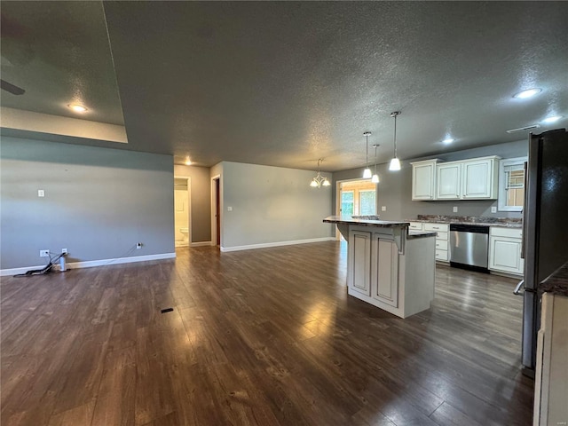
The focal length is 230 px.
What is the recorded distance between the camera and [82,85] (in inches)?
110

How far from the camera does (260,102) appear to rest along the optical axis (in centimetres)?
269

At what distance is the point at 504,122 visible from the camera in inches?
130

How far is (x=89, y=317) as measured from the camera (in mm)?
2572

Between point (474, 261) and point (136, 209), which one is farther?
point (136, 209)

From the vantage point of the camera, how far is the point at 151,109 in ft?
9.57

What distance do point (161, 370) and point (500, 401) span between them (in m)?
2.27

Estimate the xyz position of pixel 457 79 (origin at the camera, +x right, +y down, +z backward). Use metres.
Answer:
(1.63, -1.25, -2.19)

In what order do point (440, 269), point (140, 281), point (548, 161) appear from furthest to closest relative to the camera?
point (440, 269) → point (140, 281) → point (548, 161)

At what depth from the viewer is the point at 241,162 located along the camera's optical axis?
6340 mm

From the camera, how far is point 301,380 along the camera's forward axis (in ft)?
5.39

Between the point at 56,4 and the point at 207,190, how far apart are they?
5.64 m

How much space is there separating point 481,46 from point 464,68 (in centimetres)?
29

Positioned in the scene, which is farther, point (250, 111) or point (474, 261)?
point (474, 261)

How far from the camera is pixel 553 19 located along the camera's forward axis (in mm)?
1502

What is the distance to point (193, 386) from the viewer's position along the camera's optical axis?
62.4 inches

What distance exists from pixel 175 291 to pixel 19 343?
1.50 m

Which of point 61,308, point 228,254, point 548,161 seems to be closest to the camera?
point 548,161

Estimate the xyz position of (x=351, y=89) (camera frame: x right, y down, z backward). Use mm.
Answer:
(683, -1263, -2387)

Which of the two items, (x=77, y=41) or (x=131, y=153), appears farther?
(x=131, y=153)

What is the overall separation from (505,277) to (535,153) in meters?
3.41

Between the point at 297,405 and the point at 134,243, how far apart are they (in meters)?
5.09

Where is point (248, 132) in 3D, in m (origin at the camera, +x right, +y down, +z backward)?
(-0.57, -1.31, -3.81)
